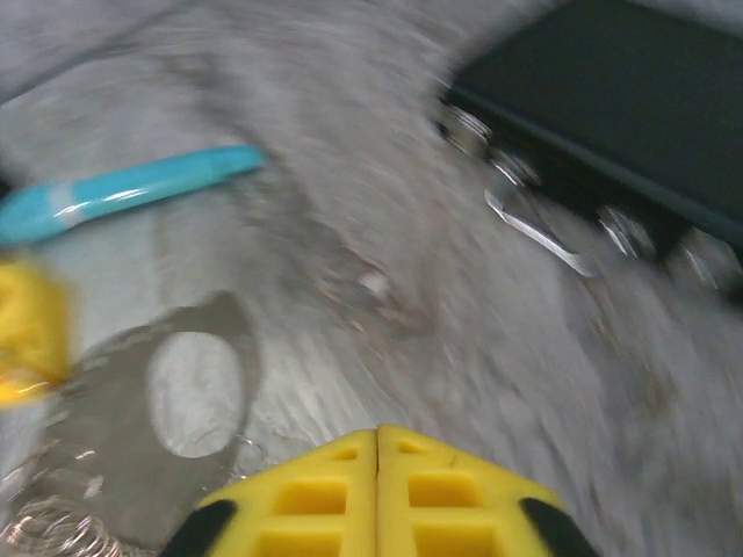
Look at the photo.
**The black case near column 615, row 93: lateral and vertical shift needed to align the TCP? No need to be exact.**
181 millimetres to the right / 54 millimetres up

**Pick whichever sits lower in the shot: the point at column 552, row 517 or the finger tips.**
the point at column 552, row 517

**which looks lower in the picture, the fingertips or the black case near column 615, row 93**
the fingertips

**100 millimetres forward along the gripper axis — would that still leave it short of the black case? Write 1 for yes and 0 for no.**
1

